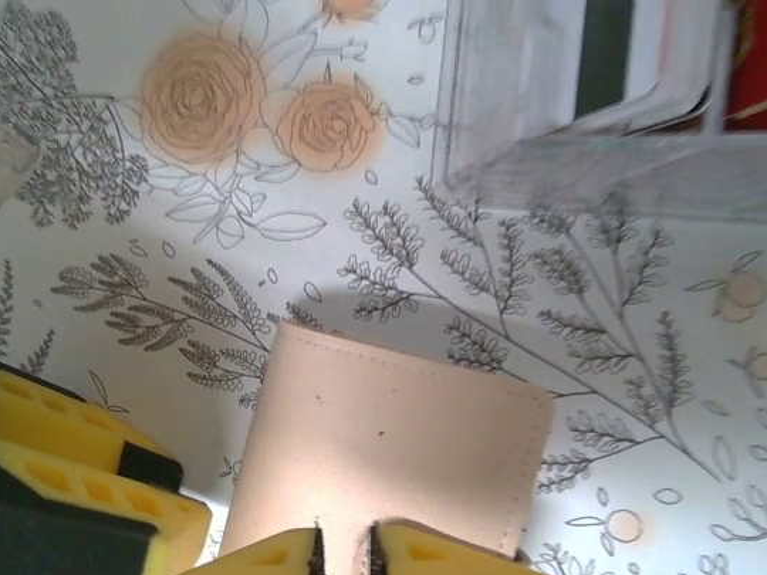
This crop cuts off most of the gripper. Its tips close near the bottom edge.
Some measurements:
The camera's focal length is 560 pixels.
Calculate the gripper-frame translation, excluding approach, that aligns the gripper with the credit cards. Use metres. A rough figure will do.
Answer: right 0.05 m; up 0.08 m
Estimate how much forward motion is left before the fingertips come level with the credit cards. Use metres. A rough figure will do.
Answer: 0.05 m
